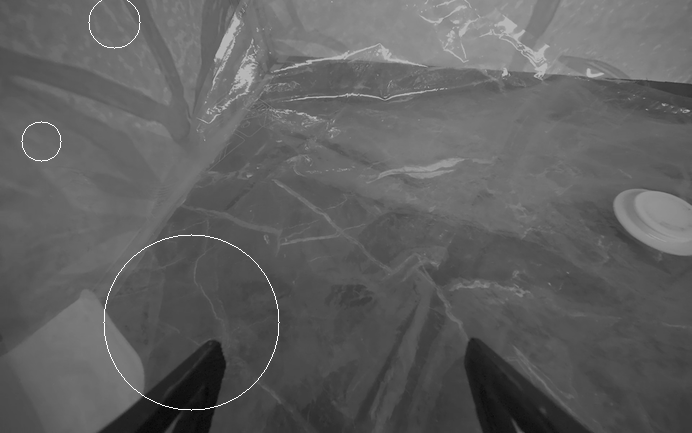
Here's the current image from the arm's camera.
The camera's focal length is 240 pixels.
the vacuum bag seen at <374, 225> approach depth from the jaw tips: 0.12 metres.
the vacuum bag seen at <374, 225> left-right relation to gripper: Right.
